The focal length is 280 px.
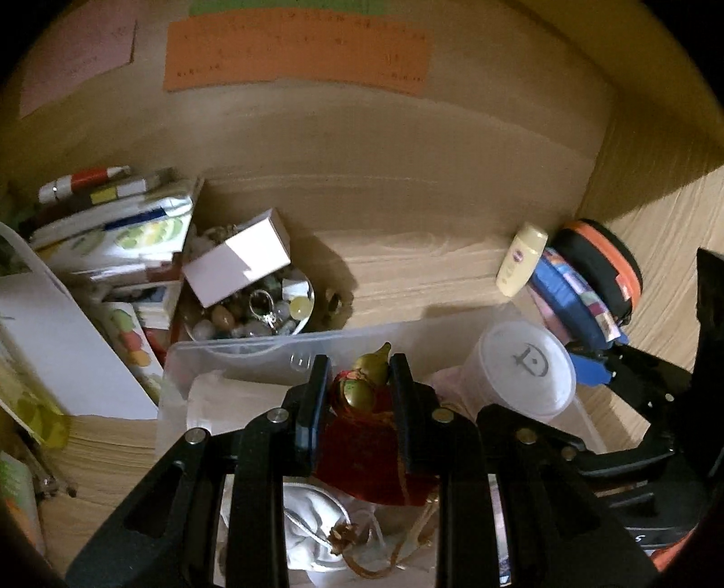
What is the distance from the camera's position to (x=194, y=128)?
0.498ft

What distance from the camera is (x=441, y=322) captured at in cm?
18.4

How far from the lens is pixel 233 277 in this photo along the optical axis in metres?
0.17

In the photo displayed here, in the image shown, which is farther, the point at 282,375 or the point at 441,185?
the point at 441,185

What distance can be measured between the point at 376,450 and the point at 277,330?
106 millimetres

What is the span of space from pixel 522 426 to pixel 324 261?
231 millimetres

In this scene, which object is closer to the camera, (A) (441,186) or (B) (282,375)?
(B) (282,375)

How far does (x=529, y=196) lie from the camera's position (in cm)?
28.9

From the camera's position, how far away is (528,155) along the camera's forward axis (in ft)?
0.81

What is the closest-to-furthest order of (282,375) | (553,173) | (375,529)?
(375,529) < (282,375) < (553,173)

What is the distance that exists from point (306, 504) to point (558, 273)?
34.9 centimetres

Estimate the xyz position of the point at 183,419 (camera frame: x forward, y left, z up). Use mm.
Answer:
(118, 98, -70)

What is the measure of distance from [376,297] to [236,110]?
23.1 cm

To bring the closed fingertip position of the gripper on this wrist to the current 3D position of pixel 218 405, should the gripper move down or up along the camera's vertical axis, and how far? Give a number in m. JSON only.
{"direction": "down", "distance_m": 0.025}

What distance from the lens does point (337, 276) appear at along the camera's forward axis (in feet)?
0.94

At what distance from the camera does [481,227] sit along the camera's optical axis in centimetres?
30.3

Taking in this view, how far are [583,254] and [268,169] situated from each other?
14.65 inches

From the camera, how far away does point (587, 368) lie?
0.12 metres

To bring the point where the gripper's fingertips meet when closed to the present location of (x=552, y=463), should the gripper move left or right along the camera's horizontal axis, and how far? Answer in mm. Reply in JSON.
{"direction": "right", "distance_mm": 49}

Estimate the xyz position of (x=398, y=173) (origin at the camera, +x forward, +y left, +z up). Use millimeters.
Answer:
(231, -32, 106)

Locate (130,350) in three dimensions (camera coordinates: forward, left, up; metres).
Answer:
(0.130, 0.148, -0.037)

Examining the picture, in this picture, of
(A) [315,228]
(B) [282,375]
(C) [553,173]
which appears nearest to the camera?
(B) [282,375]

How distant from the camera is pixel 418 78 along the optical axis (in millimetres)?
174

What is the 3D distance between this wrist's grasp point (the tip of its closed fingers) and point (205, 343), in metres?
0.09

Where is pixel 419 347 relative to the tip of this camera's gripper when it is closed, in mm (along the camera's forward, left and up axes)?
(60, -40, -4)

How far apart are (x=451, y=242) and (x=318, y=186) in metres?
0.17

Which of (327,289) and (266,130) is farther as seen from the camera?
(327,289)
